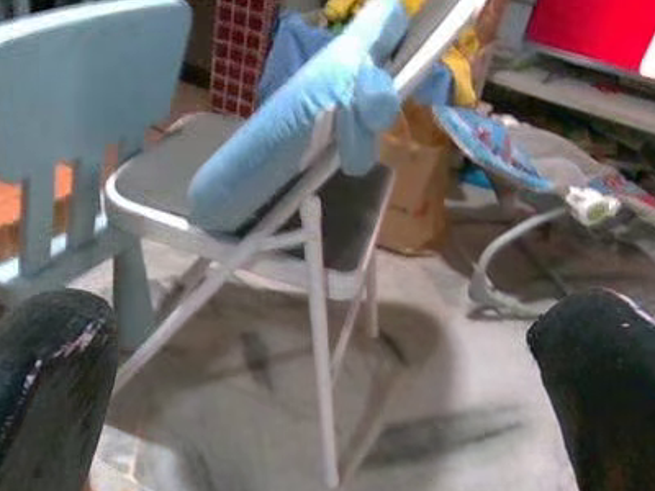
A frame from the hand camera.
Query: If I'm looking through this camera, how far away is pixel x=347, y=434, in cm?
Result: Maybe 112.1 centimetres.
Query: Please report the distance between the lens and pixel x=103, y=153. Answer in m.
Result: Close to 0.907 metres.
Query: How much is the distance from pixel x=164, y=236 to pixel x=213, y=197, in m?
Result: Roughly 0.127 metres in a straight line.
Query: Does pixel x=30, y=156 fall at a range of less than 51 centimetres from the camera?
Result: no
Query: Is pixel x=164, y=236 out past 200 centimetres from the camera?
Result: no
